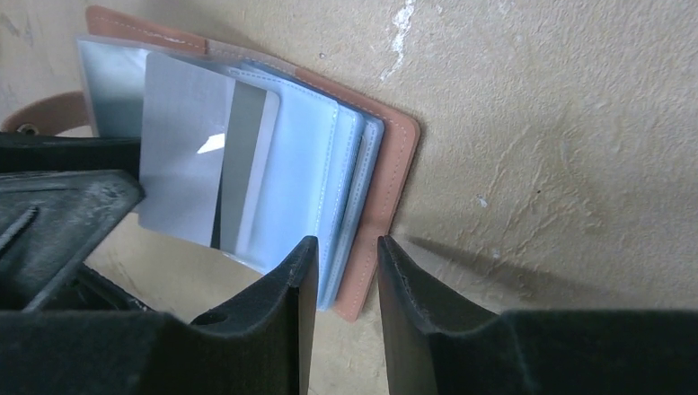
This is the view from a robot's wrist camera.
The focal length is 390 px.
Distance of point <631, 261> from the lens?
10.9 centimeters
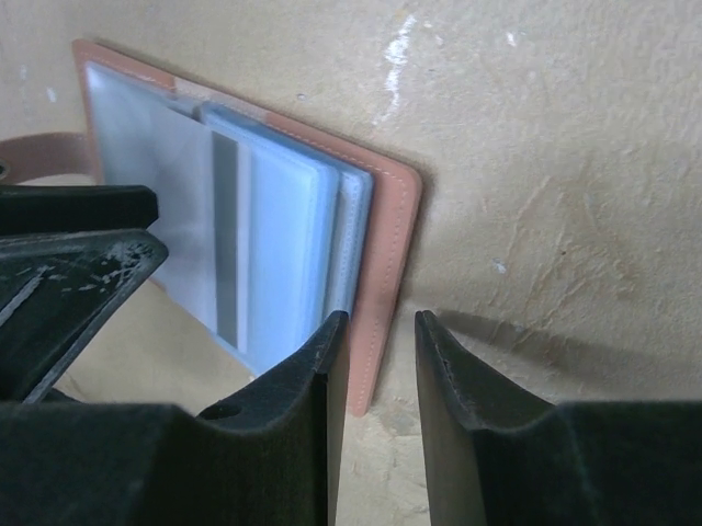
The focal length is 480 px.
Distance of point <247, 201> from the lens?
16.0 centimeters
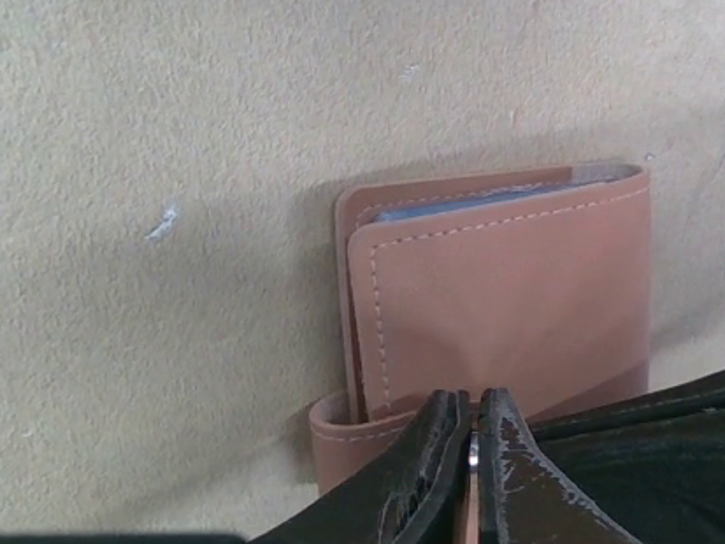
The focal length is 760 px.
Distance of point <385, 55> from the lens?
14.9 centimeters
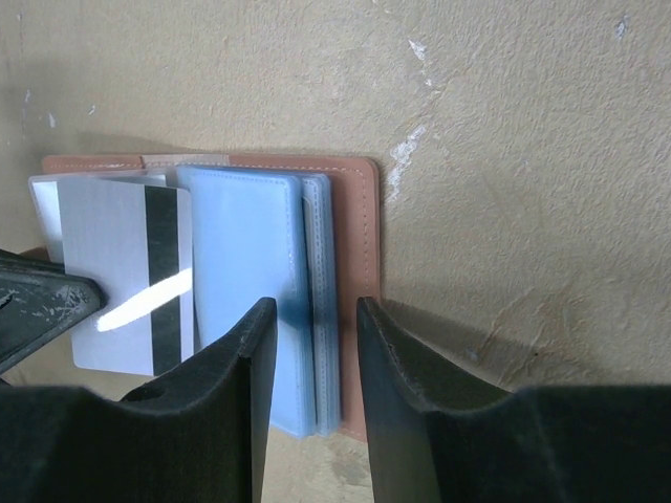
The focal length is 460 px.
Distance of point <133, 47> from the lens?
17.7 centimeters
